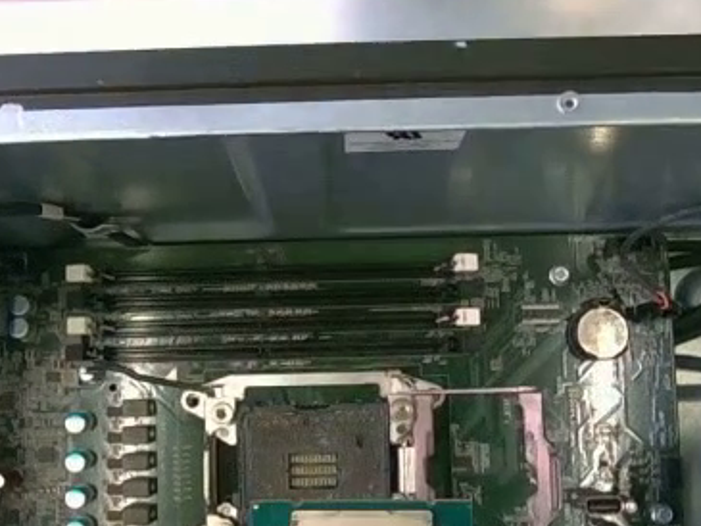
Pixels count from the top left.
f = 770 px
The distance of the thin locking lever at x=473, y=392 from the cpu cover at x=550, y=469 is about 0.042 meters.
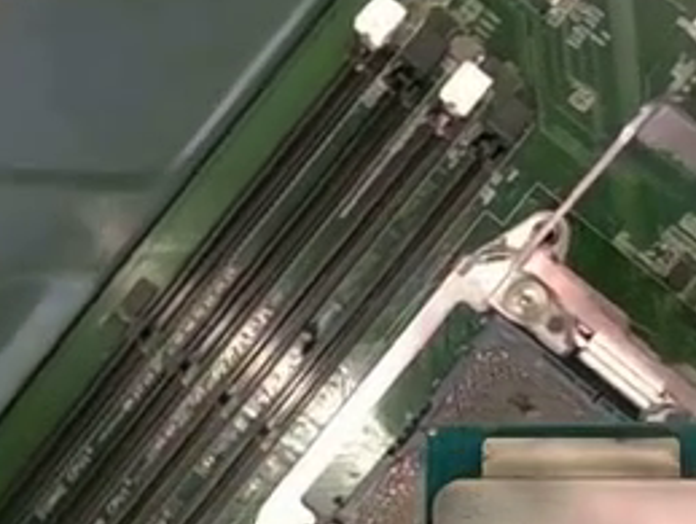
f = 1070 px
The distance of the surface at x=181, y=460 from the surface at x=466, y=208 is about 0.076 meters.
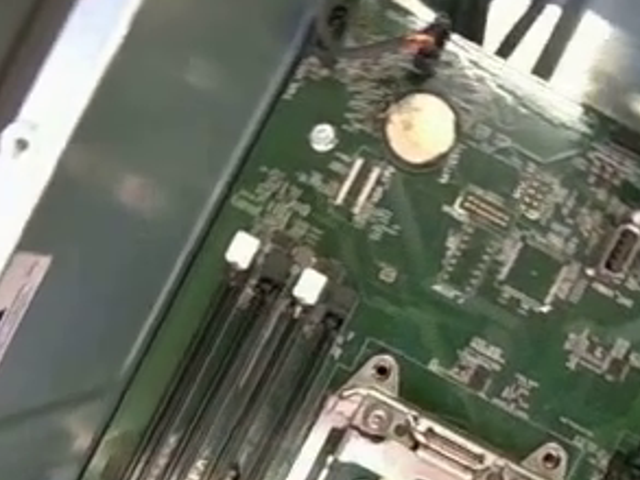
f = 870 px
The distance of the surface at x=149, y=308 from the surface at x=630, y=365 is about 0.139 meters.
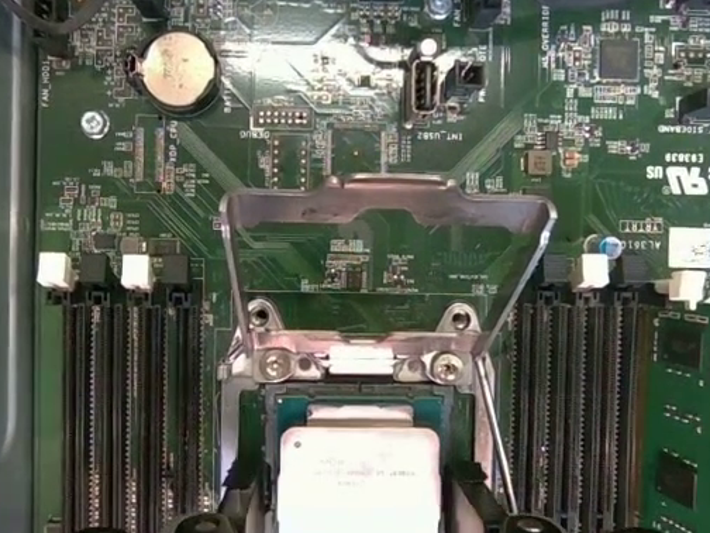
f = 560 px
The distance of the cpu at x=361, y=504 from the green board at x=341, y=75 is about 0.118 meters.
